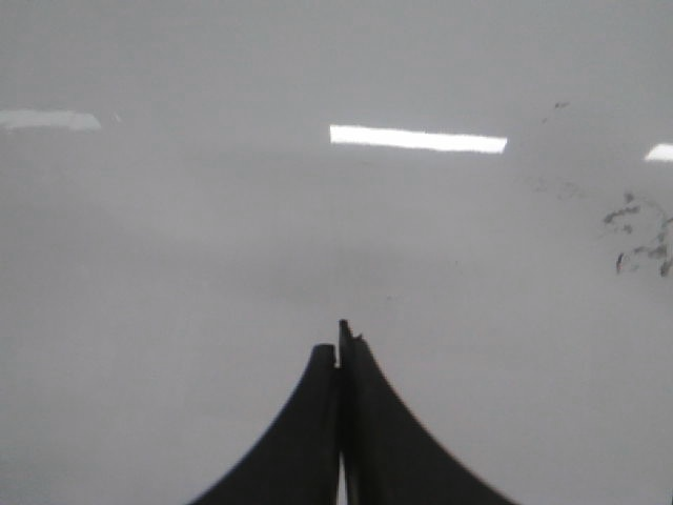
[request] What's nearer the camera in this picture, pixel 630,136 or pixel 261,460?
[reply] Pixel 261,460.
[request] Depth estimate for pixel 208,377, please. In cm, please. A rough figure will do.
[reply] 40 cm.
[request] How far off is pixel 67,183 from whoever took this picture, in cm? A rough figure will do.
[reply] 39 cm.
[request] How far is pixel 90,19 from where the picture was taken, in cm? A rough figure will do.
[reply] 36 cm.
